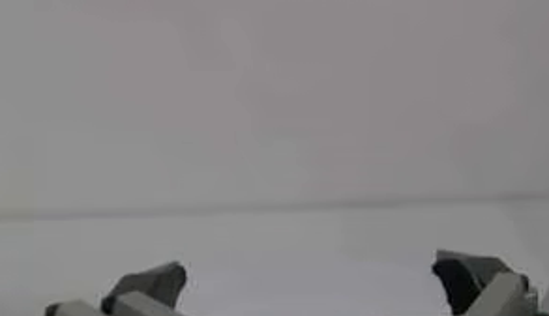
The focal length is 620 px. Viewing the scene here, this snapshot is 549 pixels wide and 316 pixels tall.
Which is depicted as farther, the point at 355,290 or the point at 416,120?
the point at 416,120

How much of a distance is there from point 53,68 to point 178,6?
134 millimetres

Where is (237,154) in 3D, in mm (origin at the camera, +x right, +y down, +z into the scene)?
(-35, -4, 585)

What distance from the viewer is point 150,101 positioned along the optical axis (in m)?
0.573

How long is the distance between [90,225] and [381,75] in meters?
0.308

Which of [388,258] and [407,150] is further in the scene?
[407,150]

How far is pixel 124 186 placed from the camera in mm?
605

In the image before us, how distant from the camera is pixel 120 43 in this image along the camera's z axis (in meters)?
0.556

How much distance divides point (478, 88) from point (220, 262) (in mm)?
273

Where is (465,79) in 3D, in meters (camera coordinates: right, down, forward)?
(0.170, -0.070, 0.544)

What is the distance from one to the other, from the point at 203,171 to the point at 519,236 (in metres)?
0.287

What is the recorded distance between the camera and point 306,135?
1.881 ft

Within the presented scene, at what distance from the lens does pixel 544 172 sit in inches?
22.40

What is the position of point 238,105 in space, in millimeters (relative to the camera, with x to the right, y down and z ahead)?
(-32, -48, 568)

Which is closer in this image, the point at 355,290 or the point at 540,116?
the point at 355,290

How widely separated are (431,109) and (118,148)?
29.5 centimetres

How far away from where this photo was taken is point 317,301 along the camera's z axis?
42.0cm

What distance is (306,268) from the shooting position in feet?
1.553

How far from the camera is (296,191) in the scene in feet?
1.948

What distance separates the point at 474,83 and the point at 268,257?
23.8 cm

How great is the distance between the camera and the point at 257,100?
56.5 centimetres
